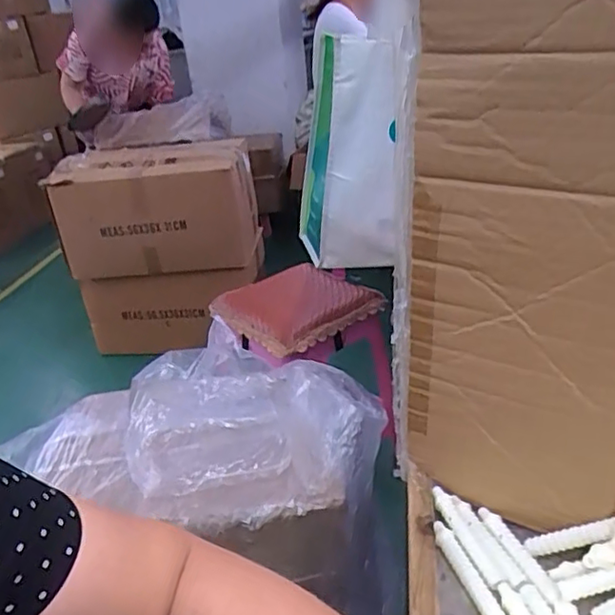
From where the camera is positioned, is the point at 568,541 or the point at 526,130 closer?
the point at 526,130

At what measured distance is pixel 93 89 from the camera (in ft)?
8.27

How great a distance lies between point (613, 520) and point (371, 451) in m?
0.49

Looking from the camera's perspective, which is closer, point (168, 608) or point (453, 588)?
point (168, 608)

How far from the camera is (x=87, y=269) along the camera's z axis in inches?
76.31

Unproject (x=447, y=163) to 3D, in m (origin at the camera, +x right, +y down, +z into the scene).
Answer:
(0.090, -0.092, 0.391)

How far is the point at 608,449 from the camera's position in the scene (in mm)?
428

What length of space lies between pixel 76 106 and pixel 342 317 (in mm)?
1831

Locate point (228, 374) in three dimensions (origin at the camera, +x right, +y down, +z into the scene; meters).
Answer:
(-0.134, 0.115, 1.036)

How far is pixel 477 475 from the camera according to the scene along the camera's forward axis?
1.658 ft

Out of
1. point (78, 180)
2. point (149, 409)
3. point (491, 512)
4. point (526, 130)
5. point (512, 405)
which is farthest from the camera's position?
point (78, 180)

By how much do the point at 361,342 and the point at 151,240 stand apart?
0.86 m

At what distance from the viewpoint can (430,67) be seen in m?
0.38

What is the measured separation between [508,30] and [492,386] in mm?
242

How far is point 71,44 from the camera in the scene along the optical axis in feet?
8.34

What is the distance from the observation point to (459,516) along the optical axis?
0.51 meters

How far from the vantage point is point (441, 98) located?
375mm

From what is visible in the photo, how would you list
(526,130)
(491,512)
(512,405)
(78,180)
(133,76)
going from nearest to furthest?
(526,130) < (512,405) < (491,512) < (78,180) < (133,76)

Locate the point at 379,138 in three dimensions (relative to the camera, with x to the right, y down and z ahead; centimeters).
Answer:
(8.4, -19.8, 71.5)

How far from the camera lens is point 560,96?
336mm

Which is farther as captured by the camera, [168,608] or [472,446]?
[472,446]

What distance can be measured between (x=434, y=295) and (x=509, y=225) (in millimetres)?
78

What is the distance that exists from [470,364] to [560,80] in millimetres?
207
